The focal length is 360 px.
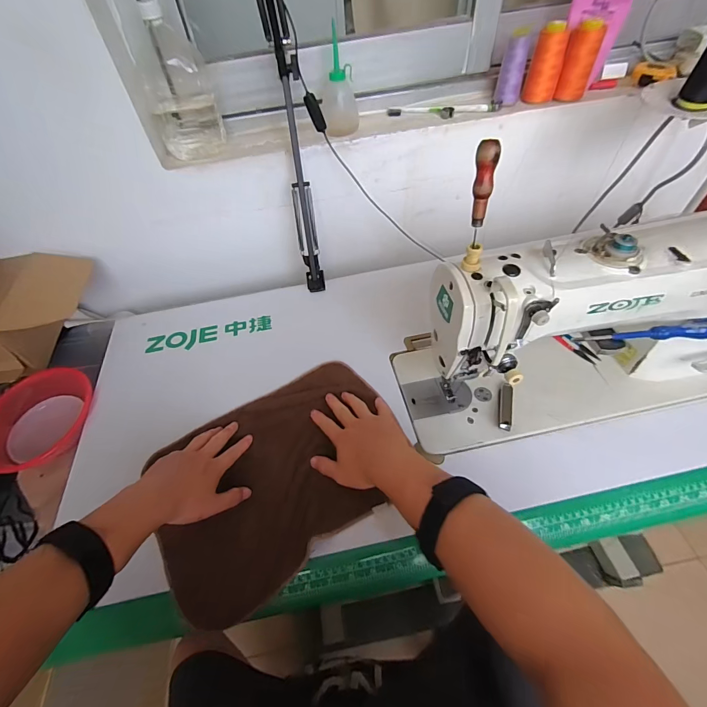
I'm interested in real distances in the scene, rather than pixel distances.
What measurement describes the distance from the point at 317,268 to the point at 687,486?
0.609m

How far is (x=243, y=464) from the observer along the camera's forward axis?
0.474m

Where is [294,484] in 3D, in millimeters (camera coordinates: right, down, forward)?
(-77, 167, 469)

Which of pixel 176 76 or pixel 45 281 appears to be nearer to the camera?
pixel 176 76

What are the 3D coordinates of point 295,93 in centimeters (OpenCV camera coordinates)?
(-10.1, -44.6, 60.6)

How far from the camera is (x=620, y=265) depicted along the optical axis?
37.7 centimetres

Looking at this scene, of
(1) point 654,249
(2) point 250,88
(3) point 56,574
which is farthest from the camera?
(2) point 250,88

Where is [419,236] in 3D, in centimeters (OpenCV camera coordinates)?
(14.5, -26.5, 81.0)

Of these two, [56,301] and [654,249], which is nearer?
[654,249]

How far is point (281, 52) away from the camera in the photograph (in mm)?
512

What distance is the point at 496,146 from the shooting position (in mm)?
314

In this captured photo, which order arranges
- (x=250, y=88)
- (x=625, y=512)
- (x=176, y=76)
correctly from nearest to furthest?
(x=625, y=512) → (x=176, y=76) → (x=250, y=88)

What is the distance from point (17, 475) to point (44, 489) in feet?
0.137

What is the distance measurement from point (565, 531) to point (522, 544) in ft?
0.698

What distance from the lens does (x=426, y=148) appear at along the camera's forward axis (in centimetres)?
67.0

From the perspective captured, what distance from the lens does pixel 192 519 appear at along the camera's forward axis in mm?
388

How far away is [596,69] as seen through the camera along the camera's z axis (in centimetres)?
64.3

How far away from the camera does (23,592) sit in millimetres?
251

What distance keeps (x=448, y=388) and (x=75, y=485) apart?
0.533 metres

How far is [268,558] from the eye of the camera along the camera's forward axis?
426 mm

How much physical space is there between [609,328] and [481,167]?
26.4 cm

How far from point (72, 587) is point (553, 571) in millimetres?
358

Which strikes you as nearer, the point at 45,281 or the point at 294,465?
the point at 294,465
